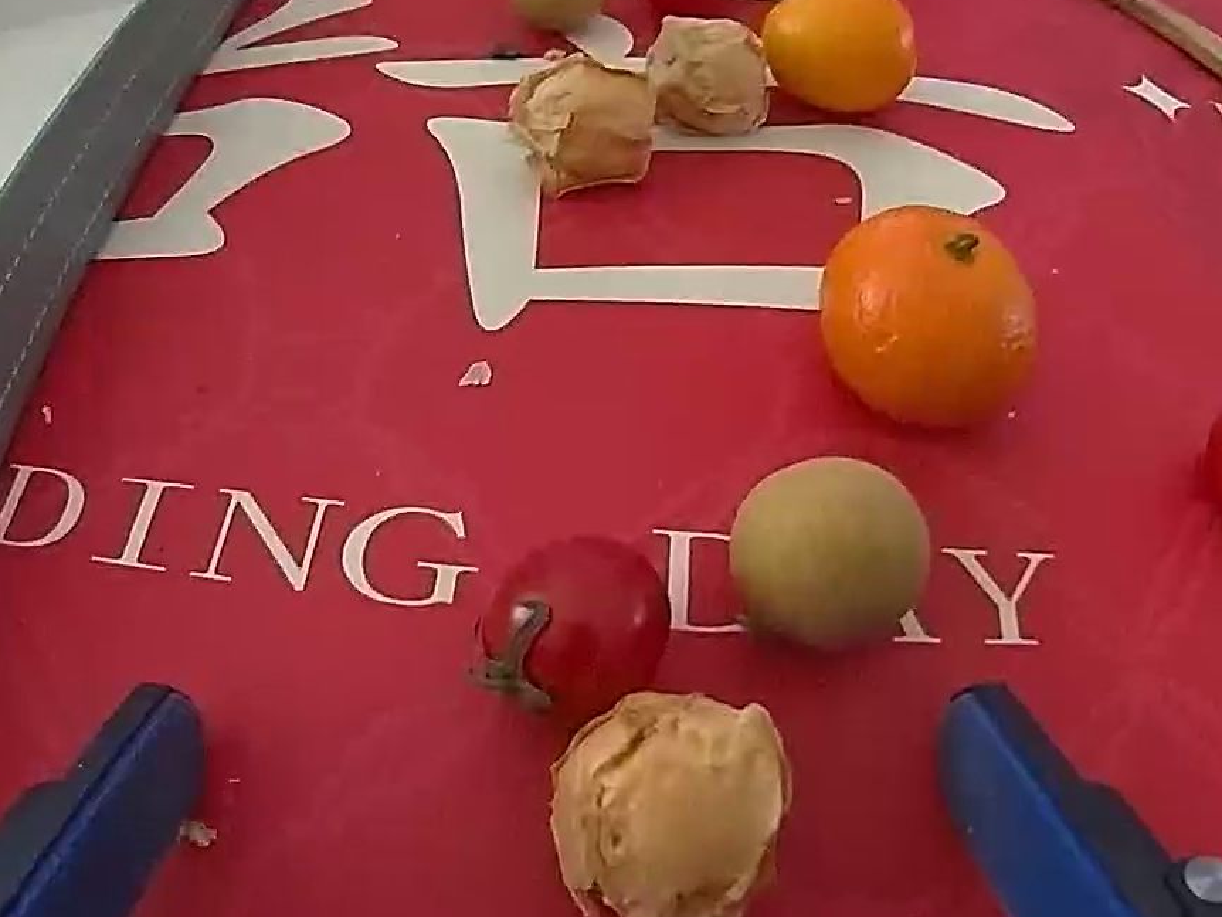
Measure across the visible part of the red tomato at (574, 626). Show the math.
Actual size ≈ 2.3 cm
Endpoints: (499, 668), (661, 579)
Apparent size = √((661 − 499)² + (668 − 579)²) = 185 px
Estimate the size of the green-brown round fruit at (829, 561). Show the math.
Actual size ≈ 2.5 cm
Endpoints: (829, 457), (829, 649)
Apparent size = 649 − 457 = 192 px
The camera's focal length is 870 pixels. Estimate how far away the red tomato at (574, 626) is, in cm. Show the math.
Distance from the camera = focal length × actual size ÷ apparent size = 870 × 2.3 ÷ 185 = 10.8 cm
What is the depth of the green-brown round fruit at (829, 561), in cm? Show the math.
Distance from the camera = focal length × actual size ÷ apparent size = 870 × 2.5 ÷ 192 = 11.3 cm
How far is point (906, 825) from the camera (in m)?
0.104
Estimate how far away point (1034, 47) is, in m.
0.227
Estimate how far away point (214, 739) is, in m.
0.111
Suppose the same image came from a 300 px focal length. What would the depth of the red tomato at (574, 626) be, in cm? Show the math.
Distance from the camera = focal length × actual size ÷ apparent size = 300 × 2.3 ÷ 185 = 3.7 cm
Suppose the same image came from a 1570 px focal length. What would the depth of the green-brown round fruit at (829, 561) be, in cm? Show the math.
Distance from the camera = focal length × actual size ÷ apparent size = 1570 × 2.5 ÷ 192 = 20.4 cm
